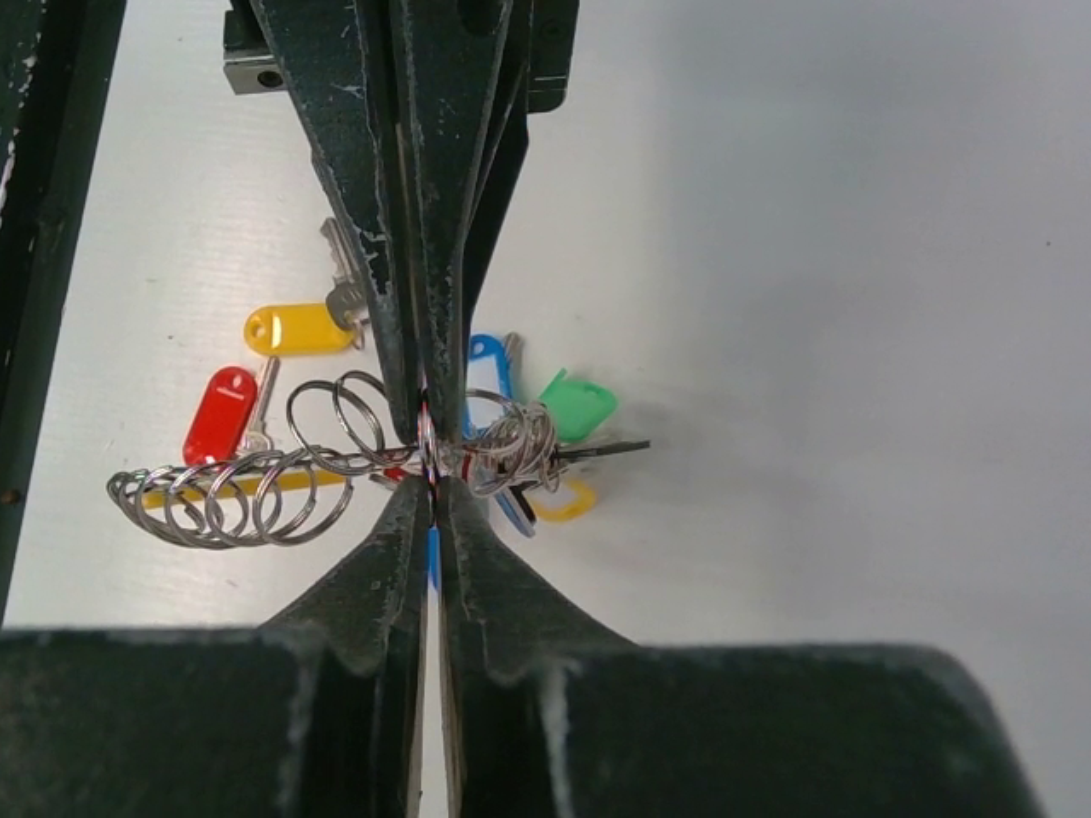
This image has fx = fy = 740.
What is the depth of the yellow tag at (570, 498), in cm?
29.8
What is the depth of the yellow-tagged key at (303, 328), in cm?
33.5
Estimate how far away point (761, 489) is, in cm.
28.8
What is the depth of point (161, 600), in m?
0.310
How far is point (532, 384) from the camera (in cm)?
30.4
